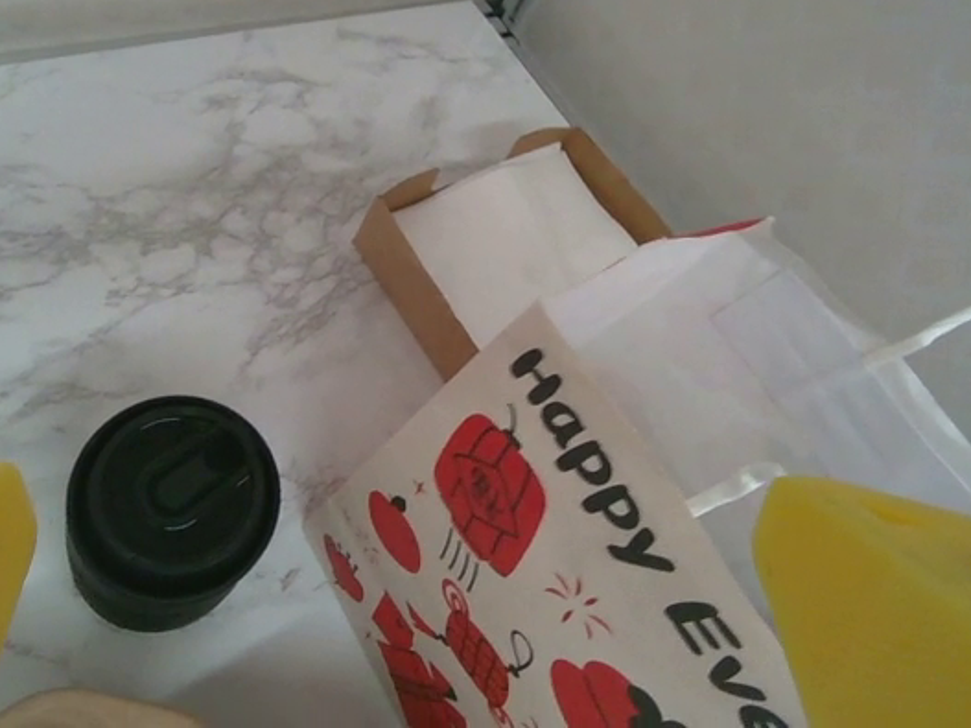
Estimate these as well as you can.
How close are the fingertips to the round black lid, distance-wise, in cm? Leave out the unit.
22.7
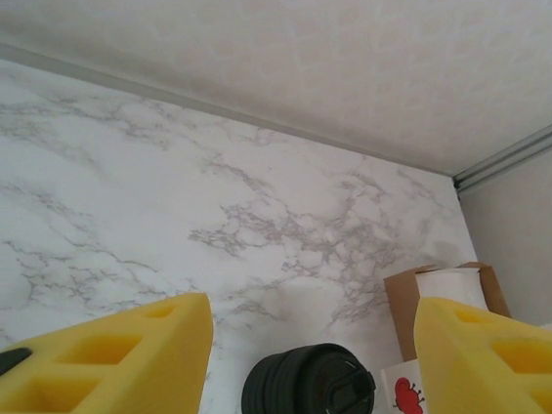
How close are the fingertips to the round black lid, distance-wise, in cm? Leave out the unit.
26.1
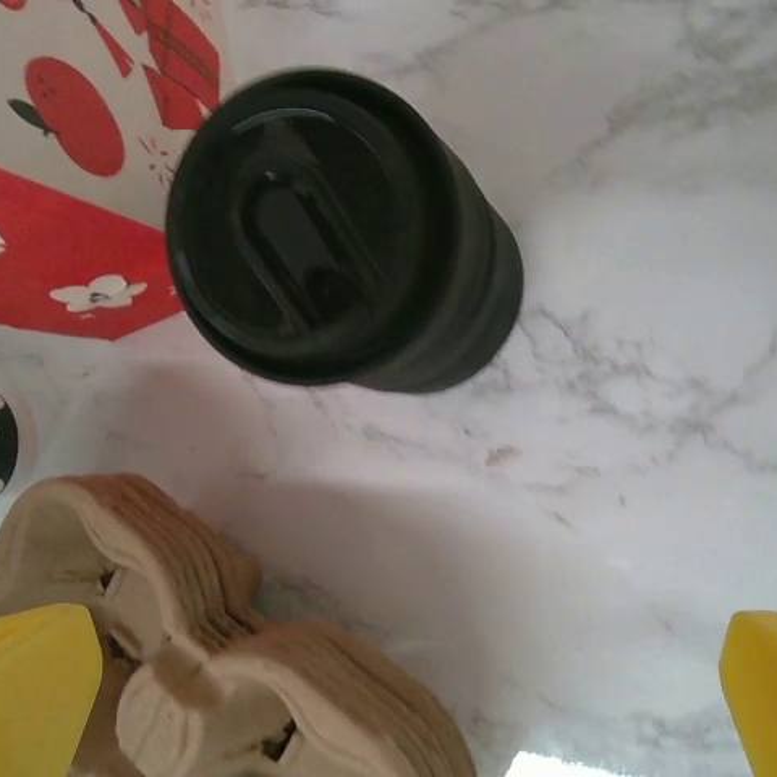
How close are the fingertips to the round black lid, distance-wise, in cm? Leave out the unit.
11.3
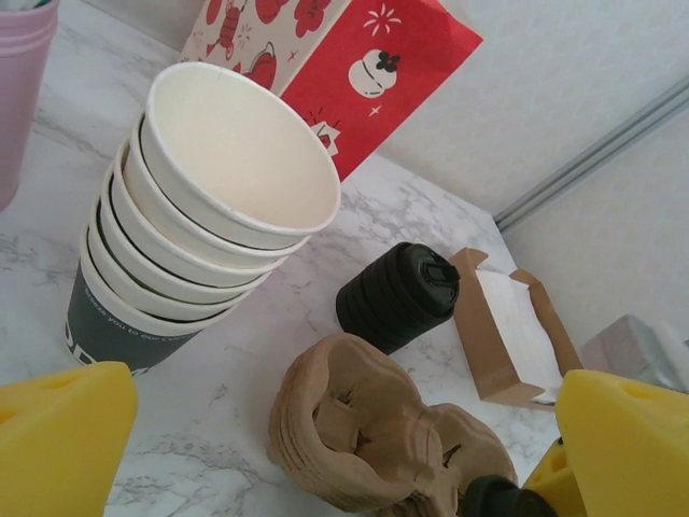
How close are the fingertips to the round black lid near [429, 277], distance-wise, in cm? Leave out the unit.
31.3
